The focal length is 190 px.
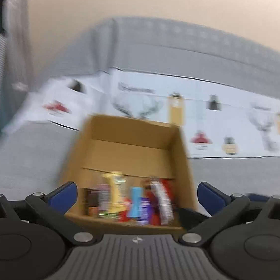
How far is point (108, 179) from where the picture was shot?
0.463m

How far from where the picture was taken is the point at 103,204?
409 mm

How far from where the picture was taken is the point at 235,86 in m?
0.741

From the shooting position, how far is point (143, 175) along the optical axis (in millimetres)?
532

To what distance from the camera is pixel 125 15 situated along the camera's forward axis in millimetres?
678

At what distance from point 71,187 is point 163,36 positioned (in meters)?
0.741

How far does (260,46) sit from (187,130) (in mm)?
617

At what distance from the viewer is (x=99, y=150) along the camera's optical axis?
574mm

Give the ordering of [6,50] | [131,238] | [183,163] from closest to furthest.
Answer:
[131,238]
[183,163]
[6,50]

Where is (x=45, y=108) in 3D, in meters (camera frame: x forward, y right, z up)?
(0.483, -0.273, 0.090)

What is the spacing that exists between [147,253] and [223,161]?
683 millimetres

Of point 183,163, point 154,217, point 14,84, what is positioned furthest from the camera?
point 14,84

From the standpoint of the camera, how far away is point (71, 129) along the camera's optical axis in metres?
0.484

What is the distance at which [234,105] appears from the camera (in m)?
0.736

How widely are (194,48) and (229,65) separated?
17.9cm

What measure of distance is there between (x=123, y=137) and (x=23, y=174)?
34.7 cm

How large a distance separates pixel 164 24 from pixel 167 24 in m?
0.013

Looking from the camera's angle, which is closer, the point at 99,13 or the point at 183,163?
the point at 183,163

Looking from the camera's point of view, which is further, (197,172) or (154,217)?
(197,172)

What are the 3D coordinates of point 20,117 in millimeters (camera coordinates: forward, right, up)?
(465, -354, 67)

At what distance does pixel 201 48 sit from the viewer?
0.702m

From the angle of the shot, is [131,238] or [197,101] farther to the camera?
[197,101]

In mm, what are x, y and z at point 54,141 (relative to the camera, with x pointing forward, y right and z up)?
(418, -207, -4)
